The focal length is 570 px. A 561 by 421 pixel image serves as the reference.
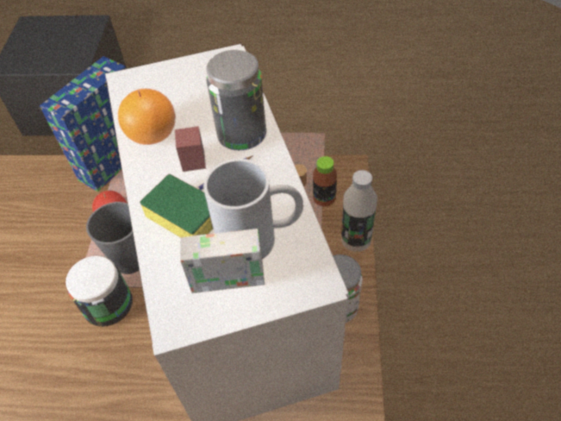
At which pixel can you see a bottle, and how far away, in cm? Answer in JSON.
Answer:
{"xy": [324, 182], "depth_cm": 102.7}

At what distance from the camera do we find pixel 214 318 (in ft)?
2.072

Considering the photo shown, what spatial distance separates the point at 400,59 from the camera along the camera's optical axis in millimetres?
2610

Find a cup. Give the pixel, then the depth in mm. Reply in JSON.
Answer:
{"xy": [115, 229], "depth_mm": 1002}

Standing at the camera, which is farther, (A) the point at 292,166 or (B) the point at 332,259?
(A) the point at 292,166

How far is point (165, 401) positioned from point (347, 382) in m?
0.282

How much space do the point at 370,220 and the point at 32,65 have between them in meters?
1.748

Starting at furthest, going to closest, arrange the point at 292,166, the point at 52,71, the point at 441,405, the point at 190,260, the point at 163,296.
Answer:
the point at 52,71 > the point at 441,405 > the point at 292,166 > the point at 163,296 > the point at 190,260

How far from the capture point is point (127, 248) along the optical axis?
941 millimetres

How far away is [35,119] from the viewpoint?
2.337 metres

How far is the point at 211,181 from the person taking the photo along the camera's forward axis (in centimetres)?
62.7

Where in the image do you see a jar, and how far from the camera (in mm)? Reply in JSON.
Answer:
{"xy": [99, 291], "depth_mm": 879}

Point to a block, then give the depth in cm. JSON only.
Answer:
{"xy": [190, 148], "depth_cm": 73.6}

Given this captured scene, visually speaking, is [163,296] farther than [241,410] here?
No

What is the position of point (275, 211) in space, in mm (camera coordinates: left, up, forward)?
(7, -2, 719)

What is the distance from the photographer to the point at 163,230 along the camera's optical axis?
2.328ft

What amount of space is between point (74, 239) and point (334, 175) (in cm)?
50.0

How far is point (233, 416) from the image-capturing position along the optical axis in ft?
2.693

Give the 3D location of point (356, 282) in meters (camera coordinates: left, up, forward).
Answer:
(-0.114, -0.108, 0.849)

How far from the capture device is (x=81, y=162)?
1.070 metres

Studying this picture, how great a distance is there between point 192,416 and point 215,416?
0.040 m
